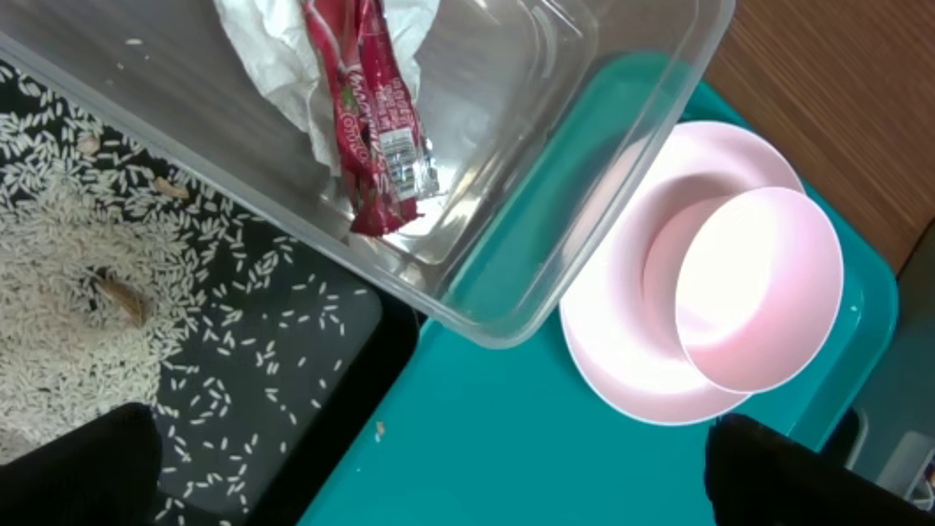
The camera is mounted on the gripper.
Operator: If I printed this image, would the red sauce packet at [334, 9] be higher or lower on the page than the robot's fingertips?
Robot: higher
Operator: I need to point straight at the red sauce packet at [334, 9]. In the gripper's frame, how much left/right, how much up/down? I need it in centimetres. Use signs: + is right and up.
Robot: (-4.4, 5.0)
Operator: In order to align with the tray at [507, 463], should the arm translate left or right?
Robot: right
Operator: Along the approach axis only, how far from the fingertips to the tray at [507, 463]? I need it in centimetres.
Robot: 18.0
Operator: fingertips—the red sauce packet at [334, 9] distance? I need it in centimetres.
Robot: 20.2
